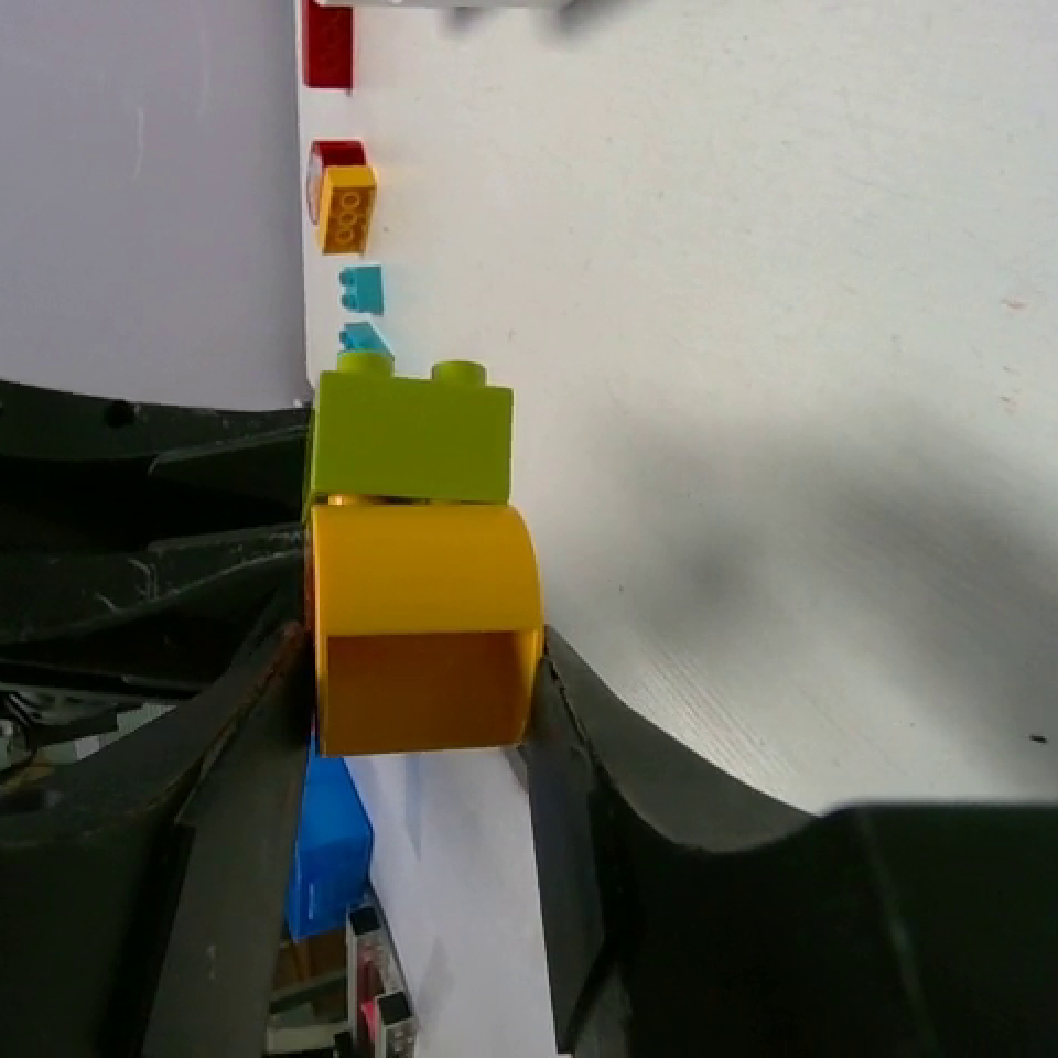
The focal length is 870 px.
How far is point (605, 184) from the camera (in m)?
0.337
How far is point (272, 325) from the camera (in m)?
0.889
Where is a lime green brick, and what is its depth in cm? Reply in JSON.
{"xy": [404, 439], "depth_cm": 13.4}
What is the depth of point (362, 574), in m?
0.124
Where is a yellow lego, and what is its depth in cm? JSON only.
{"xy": [351, 186], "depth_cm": 58.8}
